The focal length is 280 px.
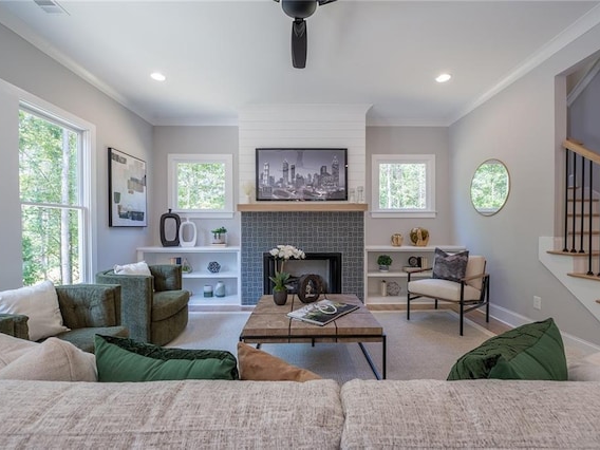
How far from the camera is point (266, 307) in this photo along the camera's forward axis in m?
2.51

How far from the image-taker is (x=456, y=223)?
4339mm

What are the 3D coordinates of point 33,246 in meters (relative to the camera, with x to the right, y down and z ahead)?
(-2.39, 0.19, 2.60)

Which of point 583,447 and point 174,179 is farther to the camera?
point 174,179

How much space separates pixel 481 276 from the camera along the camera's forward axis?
10.4ft

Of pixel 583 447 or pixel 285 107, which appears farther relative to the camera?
pixel 285 107

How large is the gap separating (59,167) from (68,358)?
2.91 metres

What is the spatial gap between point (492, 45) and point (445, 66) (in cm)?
44

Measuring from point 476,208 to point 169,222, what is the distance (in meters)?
4.48

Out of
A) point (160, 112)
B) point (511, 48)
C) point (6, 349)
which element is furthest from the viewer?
point (160, 112)

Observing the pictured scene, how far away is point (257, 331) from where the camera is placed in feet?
6.58

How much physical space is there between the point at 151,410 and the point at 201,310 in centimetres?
354

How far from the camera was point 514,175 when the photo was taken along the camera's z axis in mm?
3172

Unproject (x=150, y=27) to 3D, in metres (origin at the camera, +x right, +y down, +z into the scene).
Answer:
(-1.24, -1.65, 2.40)

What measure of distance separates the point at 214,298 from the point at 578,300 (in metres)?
4.18

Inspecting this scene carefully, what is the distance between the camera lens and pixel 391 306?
3983 mm

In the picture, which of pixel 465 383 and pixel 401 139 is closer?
pixel 465 383

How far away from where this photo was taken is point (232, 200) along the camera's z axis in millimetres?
4600

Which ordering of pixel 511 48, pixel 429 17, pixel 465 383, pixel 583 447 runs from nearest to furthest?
1. pixel 583 447
2. pixel 465 383
3. pixel 429 17
4. pixel 511 48

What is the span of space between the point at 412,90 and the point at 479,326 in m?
2.94

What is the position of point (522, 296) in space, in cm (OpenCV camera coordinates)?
(244, 78, 307)

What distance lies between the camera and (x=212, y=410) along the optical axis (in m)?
0.61

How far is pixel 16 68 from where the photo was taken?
236cm
